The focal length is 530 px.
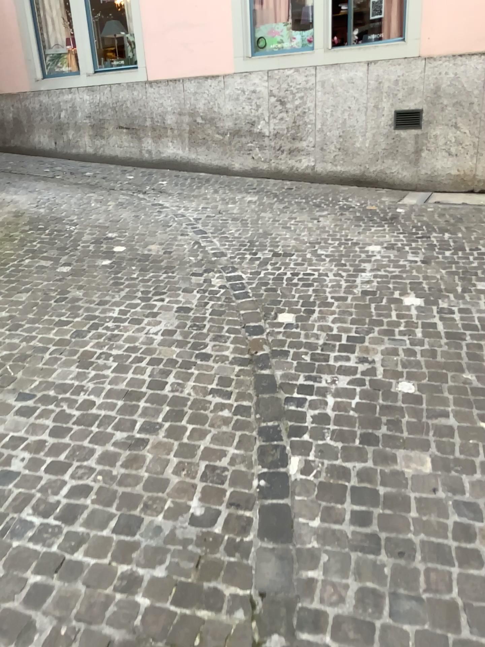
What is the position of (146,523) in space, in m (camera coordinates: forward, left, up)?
(1.84, 0.33, -0.71)

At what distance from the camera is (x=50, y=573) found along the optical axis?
168 centimetres

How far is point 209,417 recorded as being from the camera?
2.38 m

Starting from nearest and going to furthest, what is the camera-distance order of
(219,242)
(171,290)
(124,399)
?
1. (124,399)
2. (171,290)
3. (219,242)

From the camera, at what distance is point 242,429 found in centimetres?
229

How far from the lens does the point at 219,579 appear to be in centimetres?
164

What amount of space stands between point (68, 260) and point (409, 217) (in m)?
3.02

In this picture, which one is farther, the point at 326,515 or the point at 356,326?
the point at 356,326

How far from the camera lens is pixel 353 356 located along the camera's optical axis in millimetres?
2766

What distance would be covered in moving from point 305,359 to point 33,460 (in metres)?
1.38

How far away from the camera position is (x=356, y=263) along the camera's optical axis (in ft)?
13.0

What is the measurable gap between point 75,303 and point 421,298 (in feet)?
7.22

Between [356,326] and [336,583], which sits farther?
[356,326]

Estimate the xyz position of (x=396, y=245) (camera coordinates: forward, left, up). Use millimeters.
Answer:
(4238, -1231, 565)

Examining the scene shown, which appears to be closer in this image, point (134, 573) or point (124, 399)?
point (134, 573)

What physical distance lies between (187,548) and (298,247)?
116 inches

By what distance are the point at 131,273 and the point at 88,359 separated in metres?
1.21

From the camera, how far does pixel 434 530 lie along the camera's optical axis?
1.75 m

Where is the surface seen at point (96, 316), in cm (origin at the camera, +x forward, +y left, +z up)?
(330, 90, 0)

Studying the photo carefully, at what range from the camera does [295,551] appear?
5.66 ft

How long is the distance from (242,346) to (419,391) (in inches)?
37.5

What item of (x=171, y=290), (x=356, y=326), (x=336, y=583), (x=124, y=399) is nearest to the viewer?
(x=336, y=583)

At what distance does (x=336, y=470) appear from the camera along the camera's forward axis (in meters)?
2.04
